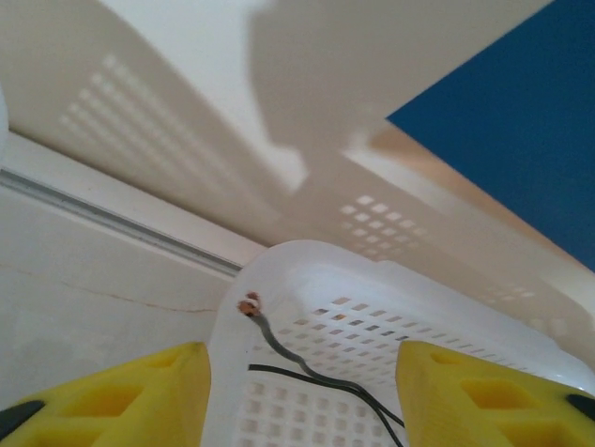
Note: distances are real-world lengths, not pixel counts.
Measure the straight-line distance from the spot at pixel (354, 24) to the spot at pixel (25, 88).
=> 15.5 cm
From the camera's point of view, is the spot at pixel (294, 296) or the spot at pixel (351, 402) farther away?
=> the spot at pixel (351, 402)
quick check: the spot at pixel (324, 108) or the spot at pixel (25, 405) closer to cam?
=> the spot at pixel (25, 405)
